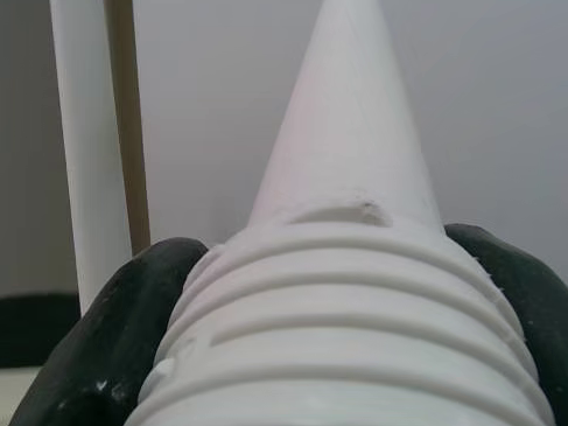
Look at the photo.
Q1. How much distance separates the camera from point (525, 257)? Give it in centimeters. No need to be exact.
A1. About 8 cm.

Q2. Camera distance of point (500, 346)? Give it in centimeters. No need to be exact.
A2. 6 cm from the camera.

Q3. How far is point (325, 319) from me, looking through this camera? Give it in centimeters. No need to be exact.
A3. 6 cm from the camera.

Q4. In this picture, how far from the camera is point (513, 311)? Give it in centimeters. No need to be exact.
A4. Roughly 7 cm from the viewpoint.

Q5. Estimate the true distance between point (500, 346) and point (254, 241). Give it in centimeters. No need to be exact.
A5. ~3 cm

